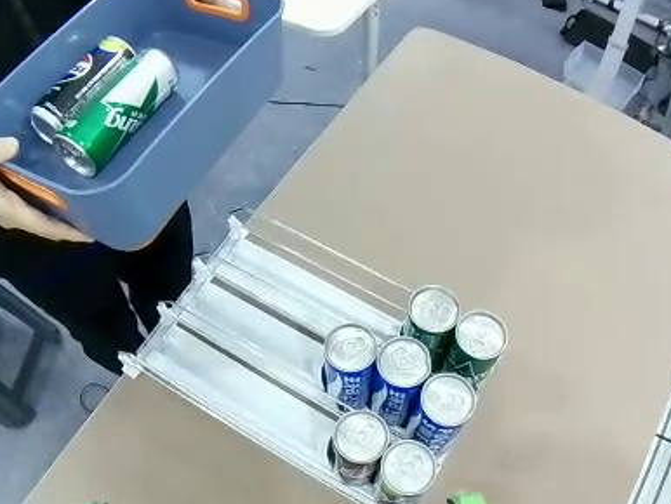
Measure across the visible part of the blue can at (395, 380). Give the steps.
Actual size ≈ 4.4 cm
Endpoints: (375, 373), (419, 389)
Size in pixels = √((419 - 375)² + (389 - 373)²) = 47 px
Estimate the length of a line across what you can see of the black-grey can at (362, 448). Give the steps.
Actual size ≈ 4.8 cm
Endpoints: (333, 438), (382, 455)
Size in pixels = √((382 - 333)² + (455 - 438)²) = 52 px
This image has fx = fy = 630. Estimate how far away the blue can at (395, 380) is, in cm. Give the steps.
Distance = focal length × actual size / size in pixels = 630 × 4.4 / 47 = 59.0 cm
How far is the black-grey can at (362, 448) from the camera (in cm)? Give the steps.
Distance = focal length × actual size / size in pixels = 630 × 4.8 / 52 = 58.2 cm
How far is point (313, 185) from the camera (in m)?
0.85
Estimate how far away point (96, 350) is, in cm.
119.3
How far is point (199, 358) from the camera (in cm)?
74.6
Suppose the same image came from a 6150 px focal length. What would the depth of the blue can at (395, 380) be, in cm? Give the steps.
Distance = focal length × actual size / size in pixels = 6150 × 4.4 / 47 = 575.7 cm
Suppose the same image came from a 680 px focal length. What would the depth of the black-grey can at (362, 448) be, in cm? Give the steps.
Distance = focal length × actual size / size in pixels = 680 × 4.8 / 52 = 62.8 cm
